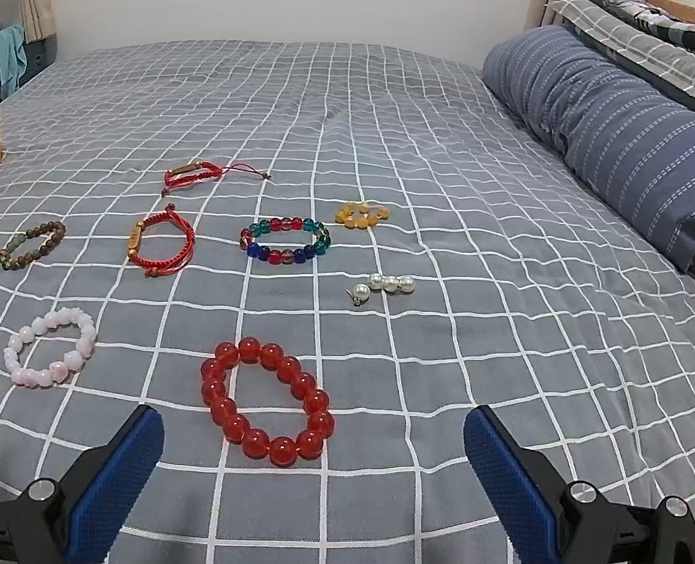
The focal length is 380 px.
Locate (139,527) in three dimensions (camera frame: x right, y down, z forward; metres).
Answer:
(-0.093, 0.110, 0.128)

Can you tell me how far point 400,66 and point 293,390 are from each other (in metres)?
1.01

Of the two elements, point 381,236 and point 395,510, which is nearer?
point 395,510

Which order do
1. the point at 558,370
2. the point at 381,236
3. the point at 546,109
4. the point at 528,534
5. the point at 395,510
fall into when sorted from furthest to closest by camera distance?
the point at 546,109 > the point at 381,236 > the point at 558,370 > the point at 395,510 > the point at 528,534

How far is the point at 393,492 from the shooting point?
0.17m

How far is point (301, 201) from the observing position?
1.172 ft

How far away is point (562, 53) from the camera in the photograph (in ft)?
2.06

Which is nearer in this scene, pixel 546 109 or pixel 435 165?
pixel 435 165

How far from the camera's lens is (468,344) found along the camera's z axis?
0.827ft

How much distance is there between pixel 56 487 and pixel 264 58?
1.09m

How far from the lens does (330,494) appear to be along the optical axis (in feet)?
0.53

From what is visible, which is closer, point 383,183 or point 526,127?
point 383,183

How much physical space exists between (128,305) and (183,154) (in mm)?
283

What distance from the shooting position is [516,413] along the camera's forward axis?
8.27 inches

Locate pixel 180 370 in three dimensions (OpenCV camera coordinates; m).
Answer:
(-0.095, 0.050, 0.200)

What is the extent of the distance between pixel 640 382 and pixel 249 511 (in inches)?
11.90

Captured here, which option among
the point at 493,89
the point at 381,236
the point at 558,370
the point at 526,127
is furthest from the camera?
the point at 493,89

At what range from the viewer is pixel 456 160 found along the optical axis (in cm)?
53.7

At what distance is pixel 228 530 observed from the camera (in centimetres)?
13.8

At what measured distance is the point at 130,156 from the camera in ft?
1.39

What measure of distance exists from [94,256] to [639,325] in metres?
0.49

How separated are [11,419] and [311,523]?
0.595 feet

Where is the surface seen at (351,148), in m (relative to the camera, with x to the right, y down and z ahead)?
(0.008, -0.185, 0.509)
